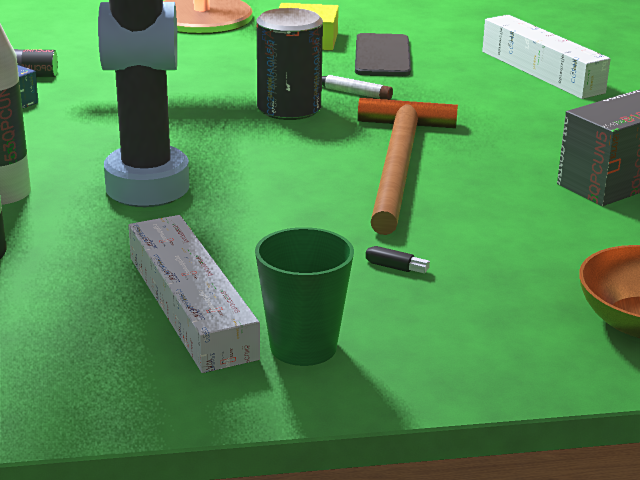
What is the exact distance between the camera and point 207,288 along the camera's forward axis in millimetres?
944

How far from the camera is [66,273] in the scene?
103.2 cm

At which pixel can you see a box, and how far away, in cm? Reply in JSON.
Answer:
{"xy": [546, 56], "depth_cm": 145.2}

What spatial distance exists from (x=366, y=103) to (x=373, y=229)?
267mm

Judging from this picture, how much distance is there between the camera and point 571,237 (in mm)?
1106

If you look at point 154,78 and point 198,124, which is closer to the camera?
point 154,78

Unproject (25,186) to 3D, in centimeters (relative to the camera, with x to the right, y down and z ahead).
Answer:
(-28.7, -5.2, 115.8)

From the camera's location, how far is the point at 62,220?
112.0 centimetres

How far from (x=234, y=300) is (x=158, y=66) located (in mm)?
278

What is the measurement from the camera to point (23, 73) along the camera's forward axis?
1350mm

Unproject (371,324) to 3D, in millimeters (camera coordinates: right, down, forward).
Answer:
(42, 69, 968)

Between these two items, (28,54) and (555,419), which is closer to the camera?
(555,419)

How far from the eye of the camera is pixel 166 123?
1.138 meters

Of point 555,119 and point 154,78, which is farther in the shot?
point 555,119

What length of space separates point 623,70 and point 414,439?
0.813 metres

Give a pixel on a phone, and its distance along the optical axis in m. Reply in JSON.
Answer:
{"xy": [382, 55], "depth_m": 1.517}

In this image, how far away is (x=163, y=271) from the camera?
0.967 meters

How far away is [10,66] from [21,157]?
0.303 feet

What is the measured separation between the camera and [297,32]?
1293mm
